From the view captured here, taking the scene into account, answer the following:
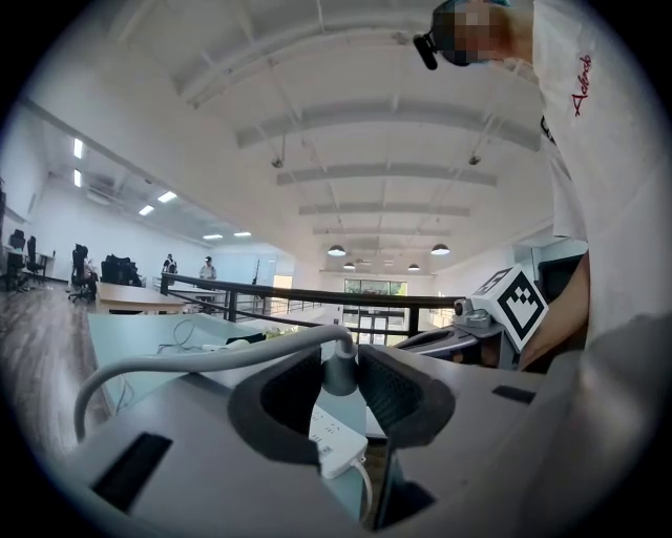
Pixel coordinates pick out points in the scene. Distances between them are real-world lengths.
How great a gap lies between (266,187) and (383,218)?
3.681 meters

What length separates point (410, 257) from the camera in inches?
251.04

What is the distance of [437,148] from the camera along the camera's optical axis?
2391 mm

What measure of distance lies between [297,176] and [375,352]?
427.8 centimetres

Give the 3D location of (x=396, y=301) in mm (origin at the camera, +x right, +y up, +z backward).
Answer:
(365, -212, -954)

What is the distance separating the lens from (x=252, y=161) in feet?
9.214

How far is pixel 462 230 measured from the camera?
4847 mm

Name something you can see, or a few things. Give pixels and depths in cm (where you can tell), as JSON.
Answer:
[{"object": "cable", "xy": [211, 355]}, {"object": "grey plug", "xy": [338, 376], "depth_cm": 9.1}]

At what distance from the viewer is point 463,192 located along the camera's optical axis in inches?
133.58

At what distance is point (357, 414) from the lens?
27.9 cm

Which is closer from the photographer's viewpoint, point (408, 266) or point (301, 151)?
point (301, 151)

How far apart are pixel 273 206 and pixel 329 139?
222.6cm

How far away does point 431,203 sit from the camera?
4.191 meters

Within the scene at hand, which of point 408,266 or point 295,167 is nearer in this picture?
point 295,167

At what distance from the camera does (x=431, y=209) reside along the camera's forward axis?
4.260 meters

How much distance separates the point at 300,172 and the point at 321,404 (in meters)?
4.250

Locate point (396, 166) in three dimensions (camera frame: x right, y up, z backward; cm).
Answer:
(131.4, 229.0, -312.6)

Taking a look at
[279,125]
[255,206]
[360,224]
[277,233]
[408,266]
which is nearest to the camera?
[279,125]
